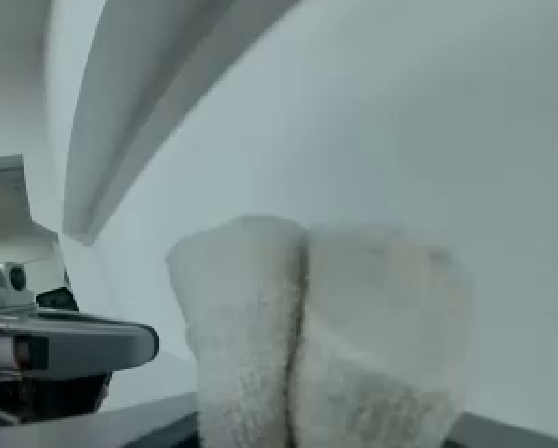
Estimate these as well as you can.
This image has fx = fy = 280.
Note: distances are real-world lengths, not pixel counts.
[request] distance between the point at (62, 250) and the point at (504, 216)? Write numbers in words.
[reply] Eighty-eight inches
[request] Estimate depth: the point at (62, 250). Write numbers in words.
[reply] Sixty-six inches
[request] What depth would a depth sensor at the camera report for the point at (263, 10)? Write numbers in words.
[reply] Thirteen inches
[request] I'm trying to tell which is farther from the camera, the point at (120, 287) or the point at (454, 175).
[reply] The point at (120, 287)
[request] Is the point at (540, 398) nearer to the camera than the point at (120, 77), or the other way round?
[reply] The point at (540, 398)
[request] Along the viewing direction, how far away is the point at (504, 216)? Write numbers in words.
[reply] Eight inches
